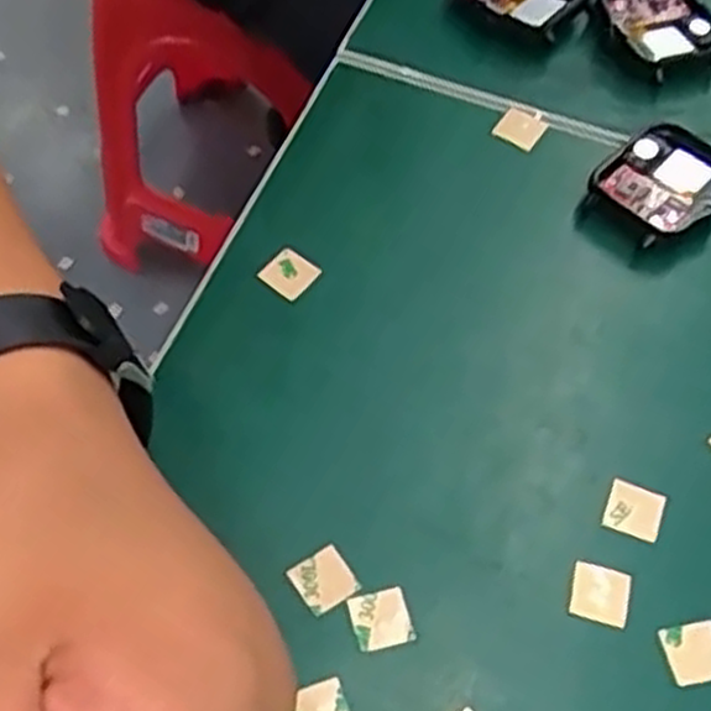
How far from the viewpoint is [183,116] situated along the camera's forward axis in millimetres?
1364

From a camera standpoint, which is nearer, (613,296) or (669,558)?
(669,558)

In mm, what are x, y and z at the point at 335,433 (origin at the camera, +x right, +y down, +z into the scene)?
(-6, 24, 285)

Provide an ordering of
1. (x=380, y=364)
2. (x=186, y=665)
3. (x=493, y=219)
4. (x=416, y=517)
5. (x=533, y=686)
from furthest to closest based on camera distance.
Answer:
(x=493, y=219) > (x=380, y=364) > (x=416, y=517) > (x=533, y=686) > (x=186, y=665)

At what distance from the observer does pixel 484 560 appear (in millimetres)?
263

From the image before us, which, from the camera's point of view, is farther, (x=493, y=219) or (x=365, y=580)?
(x=493, y=219)

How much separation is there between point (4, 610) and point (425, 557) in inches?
5.09

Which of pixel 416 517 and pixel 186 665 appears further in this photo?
pixel 416 517

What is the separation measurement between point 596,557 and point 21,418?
16.0 cm

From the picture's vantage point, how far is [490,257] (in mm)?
327

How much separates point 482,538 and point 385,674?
4.8 cm

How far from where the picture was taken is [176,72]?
1.274 m

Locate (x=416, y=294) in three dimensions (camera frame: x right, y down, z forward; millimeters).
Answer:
(20, -19, 315)

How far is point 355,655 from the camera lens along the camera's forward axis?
0.809 ft

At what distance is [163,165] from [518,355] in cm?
113.5

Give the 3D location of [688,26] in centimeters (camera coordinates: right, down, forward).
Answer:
(12.1, -11.9, 36.4)

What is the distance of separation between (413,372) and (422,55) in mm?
131

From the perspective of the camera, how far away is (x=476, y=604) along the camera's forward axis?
25.6 cm

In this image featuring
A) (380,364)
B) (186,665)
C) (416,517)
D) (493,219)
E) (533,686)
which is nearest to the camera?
(186,665)

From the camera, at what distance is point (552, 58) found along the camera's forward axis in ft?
1.196

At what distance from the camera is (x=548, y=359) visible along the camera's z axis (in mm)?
299

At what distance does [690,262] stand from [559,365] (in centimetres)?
6.3

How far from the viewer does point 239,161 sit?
1.318m
